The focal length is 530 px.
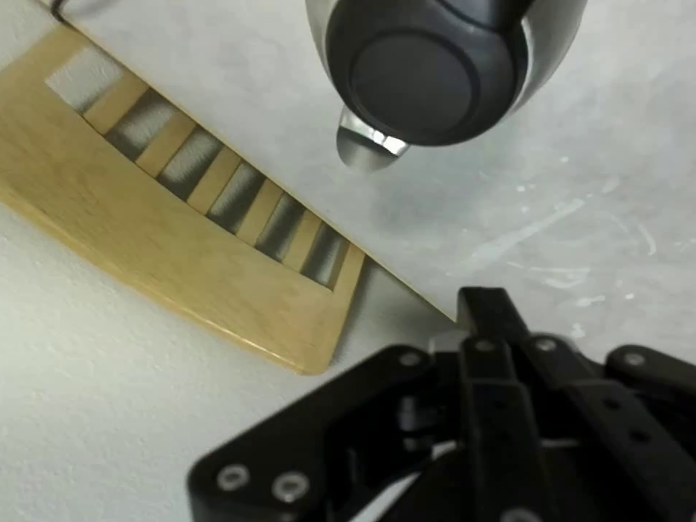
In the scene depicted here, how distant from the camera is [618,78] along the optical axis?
422 mm

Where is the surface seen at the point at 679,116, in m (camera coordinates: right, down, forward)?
(0.283, -0.124, 0.433)

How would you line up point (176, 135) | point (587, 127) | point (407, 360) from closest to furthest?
point (407, 360), point (587, 127), point (176, 135)

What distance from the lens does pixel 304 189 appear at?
605 millimetres

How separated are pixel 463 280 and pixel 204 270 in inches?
12.26

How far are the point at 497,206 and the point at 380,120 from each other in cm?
35.0

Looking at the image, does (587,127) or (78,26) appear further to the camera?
(78,26)

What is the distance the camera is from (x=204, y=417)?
597 mm

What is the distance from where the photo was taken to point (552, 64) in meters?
0.235

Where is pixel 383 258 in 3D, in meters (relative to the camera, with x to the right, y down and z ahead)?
(0.046, -0.003, 0.665)

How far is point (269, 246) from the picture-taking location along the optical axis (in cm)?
65.4

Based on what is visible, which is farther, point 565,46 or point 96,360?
point 96,360

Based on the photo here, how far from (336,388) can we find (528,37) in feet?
0.524

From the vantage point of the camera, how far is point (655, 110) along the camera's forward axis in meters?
0.435

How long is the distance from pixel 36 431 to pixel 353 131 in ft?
1.391

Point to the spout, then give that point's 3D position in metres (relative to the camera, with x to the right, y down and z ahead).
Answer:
(366, 145), at (0.010, -0.061, 0.281)

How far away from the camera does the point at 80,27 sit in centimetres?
51.4

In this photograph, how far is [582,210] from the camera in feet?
1.759
